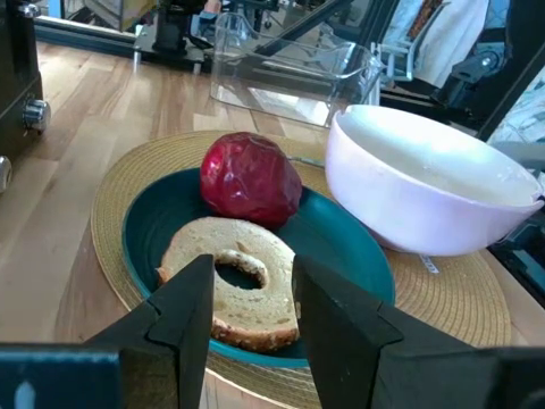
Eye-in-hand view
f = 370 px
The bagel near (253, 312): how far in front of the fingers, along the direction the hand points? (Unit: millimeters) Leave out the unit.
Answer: 92
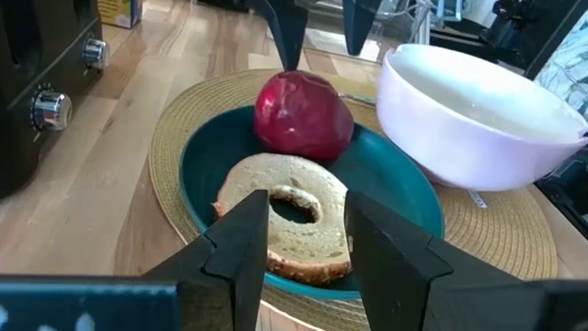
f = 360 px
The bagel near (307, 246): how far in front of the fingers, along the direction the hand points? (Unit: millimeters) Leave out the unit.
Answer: 91
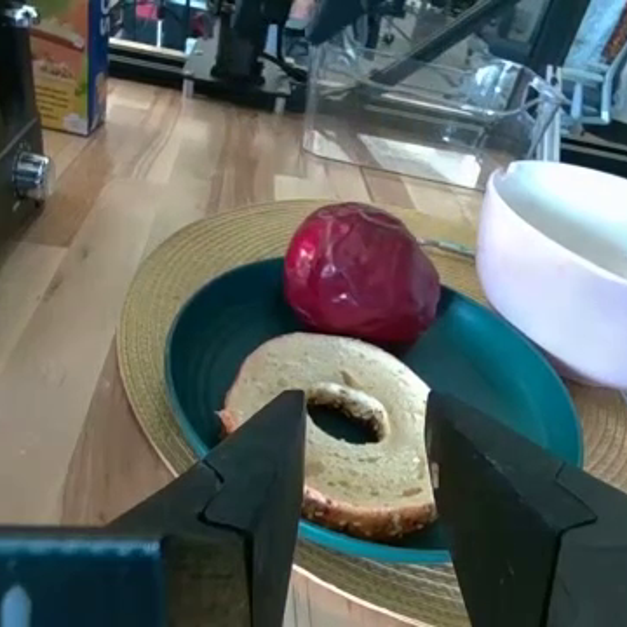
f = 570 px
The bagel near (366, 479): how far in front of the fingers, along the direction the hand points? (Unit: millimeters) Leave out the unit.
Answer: 92
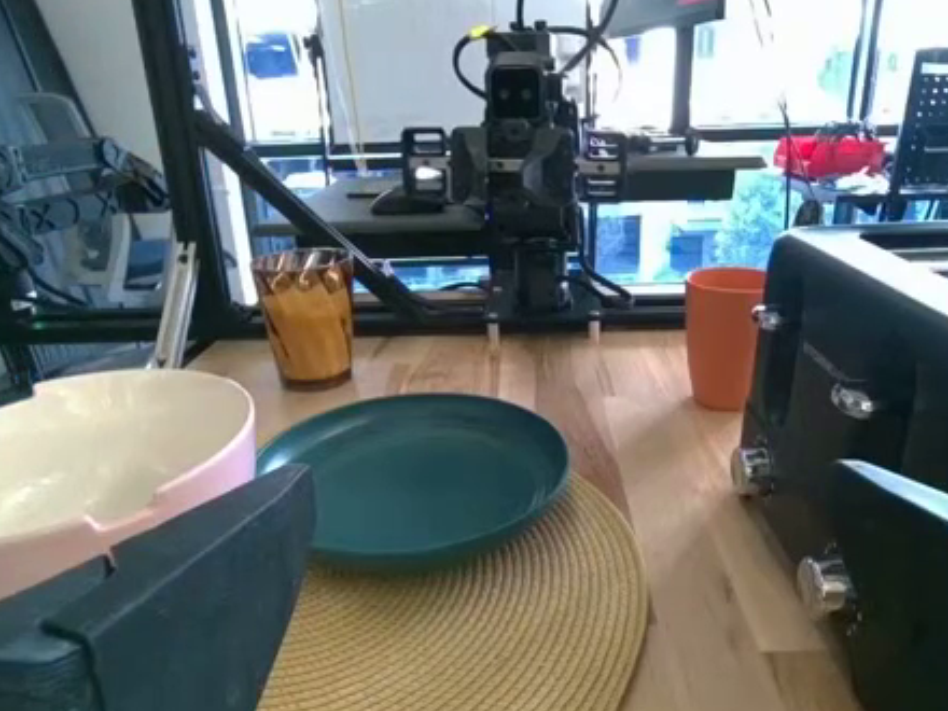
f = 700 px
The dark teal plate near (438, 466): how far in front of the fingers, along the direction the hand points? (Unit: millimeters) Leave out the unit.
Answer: 327
